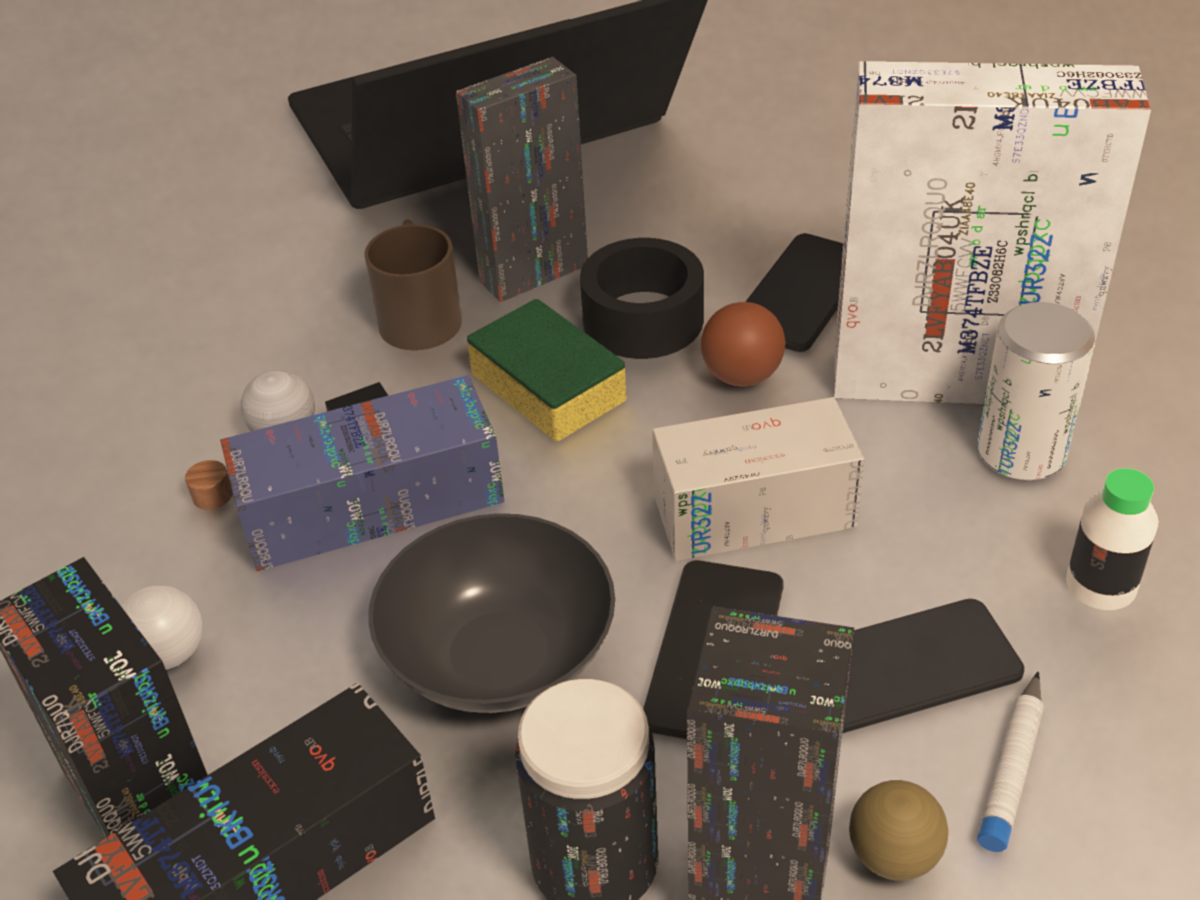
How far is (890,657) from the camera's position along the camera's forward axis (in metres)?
0.98

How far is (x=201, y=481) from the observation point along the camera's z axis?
1113 mm

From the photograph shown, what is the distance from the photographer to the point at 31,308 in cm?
131.4

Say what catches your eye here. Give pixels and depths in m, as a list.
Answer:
- sponge (547, 369): 1.161 m
- cylinder (209, 484): 1.111 m

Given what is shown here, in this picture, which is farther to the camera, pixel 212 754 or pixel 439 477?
pixel 439 477

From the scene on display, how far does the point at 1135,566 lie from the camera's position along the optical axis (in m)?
0.99

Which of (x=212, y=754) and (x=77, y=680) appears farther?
(x=212, y=754)

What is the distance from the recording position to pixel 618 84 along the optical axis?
4.546 ft

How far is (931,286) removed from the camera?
1.10 meters

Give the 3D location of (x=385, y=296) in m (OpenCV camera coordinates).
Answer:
(-0.175, -0.125, 1.216)

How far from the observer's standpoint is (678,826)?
0.91 metres

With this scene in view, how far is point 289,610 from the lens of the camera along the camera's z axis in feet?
3.44

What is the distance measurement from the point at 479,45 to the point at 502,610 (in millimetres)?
492

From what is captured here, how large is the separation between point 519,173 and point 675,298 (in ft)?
0.54

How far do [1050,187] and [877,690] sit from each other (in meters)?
0.36

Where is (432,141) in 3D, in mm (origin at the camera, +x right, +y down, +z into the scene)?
(-151, -277, 1342)

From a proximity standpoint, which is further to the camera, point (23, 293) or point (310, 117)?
point (310, 117)

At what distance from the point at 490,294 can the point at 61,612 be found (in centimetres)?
55.0
